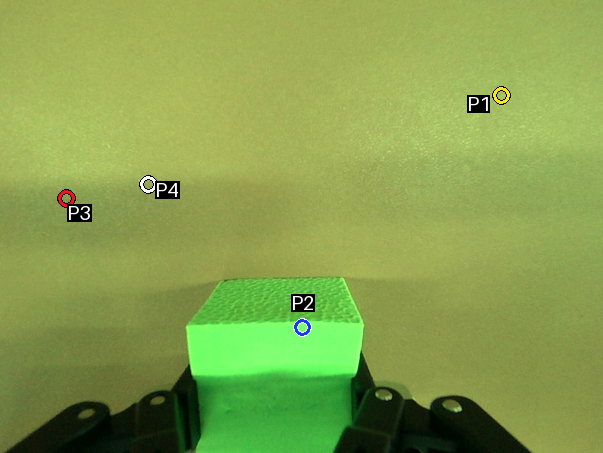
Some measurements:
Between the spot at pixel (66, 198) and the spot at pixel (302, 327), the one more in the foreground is the spot at pixel (302, 327).
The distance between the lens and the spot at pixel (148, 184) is 17.3 centimetres.
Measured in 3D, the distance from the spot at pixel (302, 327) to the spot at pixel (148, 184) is 10.4 centimetres.
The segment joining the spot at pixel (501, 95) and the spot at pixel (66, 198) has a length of 21.2 centimetres.
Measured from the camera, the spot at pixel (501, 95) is 17.0 centimetres away.
